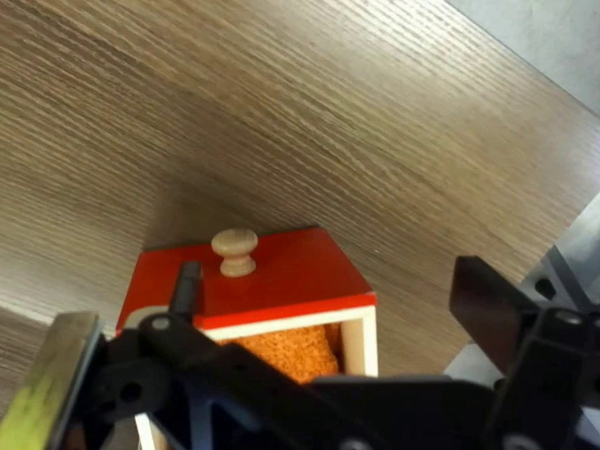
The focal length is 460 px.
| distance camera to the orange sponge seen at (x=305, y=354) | 21.7 cm |
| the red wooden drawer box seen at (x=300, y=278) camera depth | 21.0 cm |
